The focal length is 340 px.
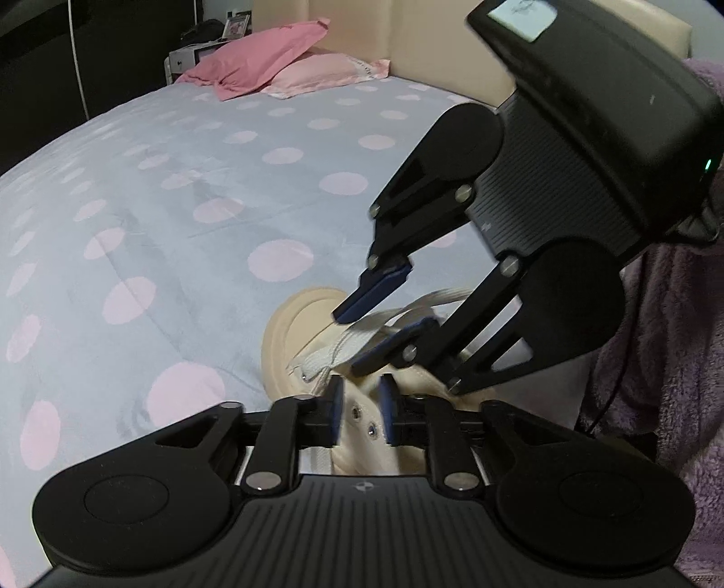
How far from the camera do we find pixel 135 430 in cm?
22.1

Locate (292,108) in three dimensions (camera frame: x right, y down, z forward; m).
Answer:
(-0.176, -0.482, 0.735)

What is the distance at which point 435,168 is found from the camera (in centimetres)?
15.2

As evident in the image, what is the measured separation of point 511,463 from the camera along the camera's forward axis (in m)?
0.064

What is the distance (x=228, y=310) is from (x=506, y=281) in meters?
0.268

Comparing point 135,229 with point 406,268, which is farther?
point 135,229

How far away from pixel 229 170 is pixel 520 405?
539mm

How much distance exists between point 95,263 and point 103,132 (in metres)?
0.796

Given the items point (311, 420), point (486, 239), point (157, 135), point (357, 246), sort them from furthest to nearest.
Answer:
point (157, 135)
point (357, 246)
point (486, 239)
point (311, 420)

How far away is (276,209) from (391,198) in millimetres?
296

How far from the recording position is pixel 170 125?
699 millimetres

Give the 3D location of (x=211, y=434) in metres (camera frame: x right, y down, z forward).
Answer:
(-0.039, 0.034, 0.075)

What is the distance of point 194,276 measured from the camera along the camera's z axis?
1.123 feet

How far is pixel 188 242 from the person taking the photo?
1.250 ft

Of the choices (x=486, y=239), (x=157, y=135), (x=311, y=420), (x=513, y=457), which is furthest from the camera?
(x=157, y=135)

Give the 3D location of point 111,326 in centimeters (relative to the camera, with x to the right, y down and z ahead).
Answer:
(-27.0, 2.8, 28.7)

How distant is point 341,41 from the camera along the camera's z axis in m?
1.028

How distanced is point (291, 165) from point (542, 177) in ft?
1.560

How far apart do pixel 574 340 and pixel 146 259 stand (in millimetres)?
434

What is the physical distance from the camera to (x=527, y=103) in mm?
116

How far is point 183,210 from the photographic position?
0.428 m

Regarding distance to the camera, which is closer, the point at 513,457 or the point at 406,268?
the point at 513,457
